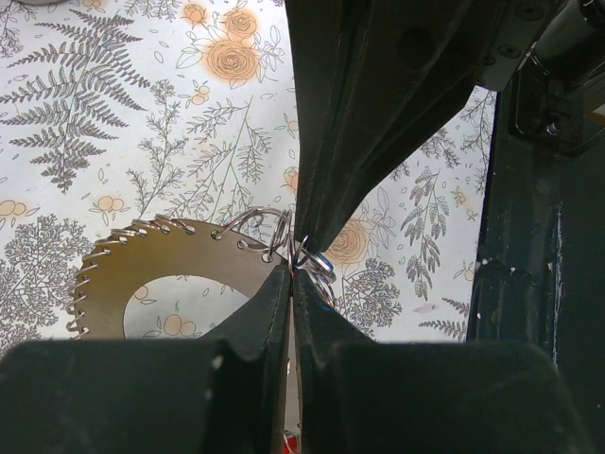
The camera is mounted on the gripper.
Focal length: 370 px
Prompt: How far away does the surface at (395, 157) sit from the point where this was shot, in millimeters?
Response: 133

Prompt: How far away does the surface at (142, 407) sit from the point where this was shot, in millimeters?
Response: 30

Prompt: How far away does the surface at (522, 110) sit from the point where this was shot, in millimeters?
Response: 336

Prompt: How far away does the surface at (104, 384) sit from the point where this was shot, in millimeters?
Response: 31

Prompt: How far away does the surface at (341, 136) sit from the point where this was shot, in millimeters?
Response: 102

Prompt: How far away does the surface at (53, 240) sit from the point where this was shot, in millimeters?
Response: 236

